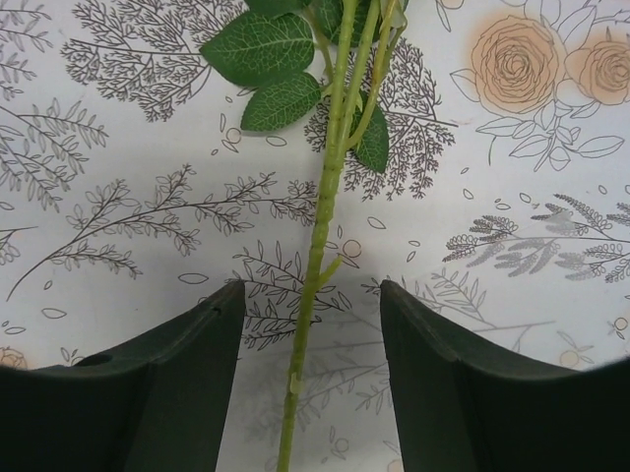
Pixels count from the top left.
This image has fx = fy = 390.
Q: Of point (226, 233) and point (178, 357), is the latter farther from the camera? Write 1 for yes and 0 for no.
A: 0
Q: Which object has the greater depth, point (541, 292) or point (249, 110)?
A: Point (541, 292).
Q: Is point (330, 299) in excess of 8 inches from the lens? Write 1 for yes and 0 for no.
A: 0
Q: What's the range from the camera to point (544, 353)?
A: 6.5 inches.
Q: Looking at this photo, what's the depth of point (495, 287)?
A: 6.4 inches.
Q: In three-dimensional space, how far apart are point (544, 353) and point (495, 287)?
A: 1.5 inches.
